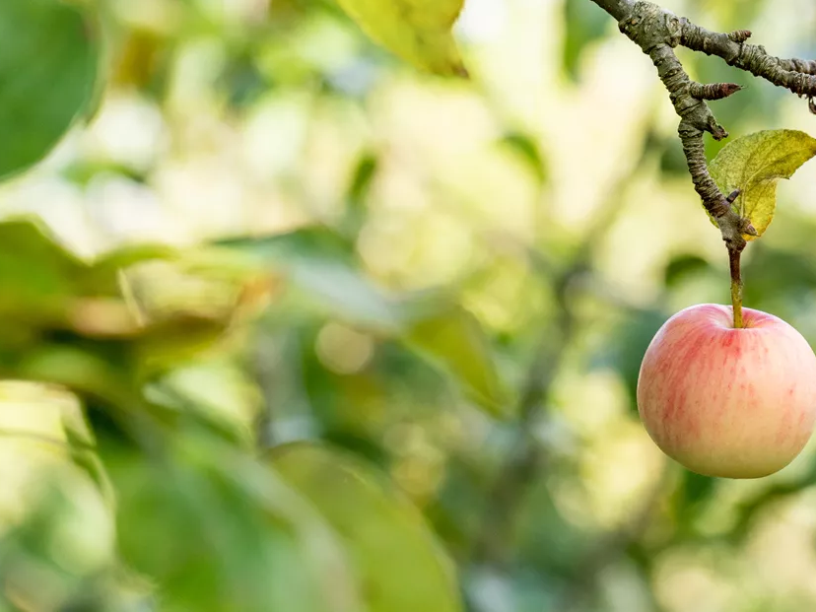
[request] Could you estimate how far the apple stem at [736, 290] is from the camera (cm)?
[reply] 52.3 cm, roughly.
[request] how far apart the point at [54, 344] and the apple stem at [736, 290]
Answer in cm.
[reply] The distance is about 26.2 cm.
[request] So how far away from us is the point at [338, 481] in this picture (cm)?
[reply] The point at [338, 481] sits about 76.7 cm away.
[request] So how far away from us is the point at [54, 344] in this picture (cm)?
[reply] I'd estimate 62.3 cm.
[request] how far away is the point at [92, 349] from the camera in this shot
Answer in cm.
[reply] Around 61.5 cm.
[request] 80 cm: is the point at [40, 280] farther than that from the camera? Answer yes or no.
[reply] no
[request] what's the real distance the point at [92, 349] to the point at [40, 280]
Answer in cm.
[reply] It comes to 3.9 cm.
